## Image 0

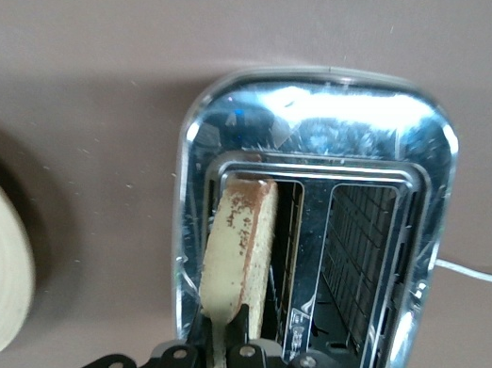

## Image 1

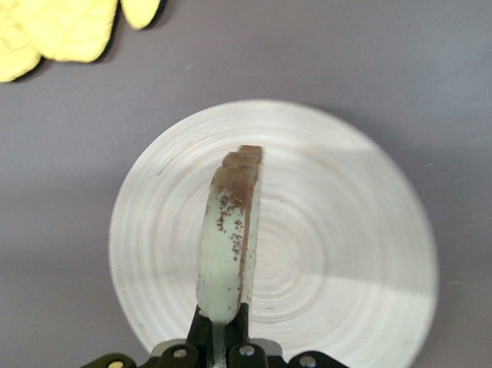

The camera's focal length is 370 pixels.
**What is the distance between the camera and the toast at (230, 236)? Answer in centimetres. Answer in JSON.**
{"value_cm": 13.7}

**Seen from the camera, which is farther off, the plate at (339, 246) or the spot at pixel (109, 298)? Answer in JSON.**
{"value": "spot at pixel (109, 298)"}

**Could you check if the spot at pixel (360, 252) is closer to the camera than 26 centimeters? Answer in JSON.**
{"value": false}

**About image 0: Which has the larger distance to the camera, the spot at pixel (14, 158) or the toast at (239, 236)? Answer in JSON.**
{"value": "spot at pixel (14, 158)"}

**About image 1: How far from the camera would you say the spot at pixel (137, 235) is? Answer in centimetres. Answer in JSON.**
{"value_cm": 37.0}

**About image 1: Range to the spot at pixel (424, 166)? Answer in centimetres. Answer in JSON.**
{"value_cm": 31.7}

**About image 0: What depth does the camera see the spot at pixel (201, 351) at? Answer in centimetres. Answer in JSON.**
{"value_cm": 12.4}

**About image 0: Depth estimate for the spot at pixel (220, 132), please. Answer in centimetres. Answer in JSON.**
{"value_cm": 18.5}

